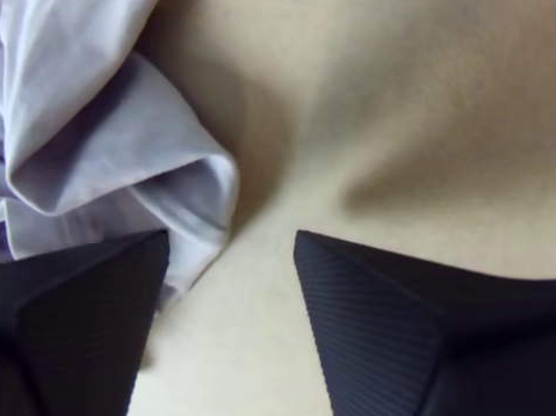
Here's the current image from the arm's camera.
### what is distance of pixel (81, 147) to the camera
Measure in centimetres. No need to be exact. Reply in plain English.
Along the camera's viewing axis, pixel (81, 147) is 11 cm out.

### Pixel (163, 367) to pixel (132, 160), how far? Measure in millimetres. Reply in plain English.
In the real scene, pixel (163, 367) and pixel (132, 160) are separated by 136 mm, point to point.

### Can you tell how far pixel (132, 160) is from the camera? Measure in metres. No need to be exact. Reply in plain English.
From the lens, pixel (132, 160) is about 0.10 m away.

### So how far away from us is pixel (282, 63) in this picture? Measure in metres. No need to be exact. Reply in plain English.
The camera is separated from pixel (282, 63) by 0.11 m.

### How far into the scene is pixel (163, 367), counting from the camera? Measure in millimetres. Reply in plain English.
Pixel (163, 367) appears at a camera distance of 193 mm.

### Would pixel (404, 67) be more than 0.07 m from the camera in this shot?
Yes

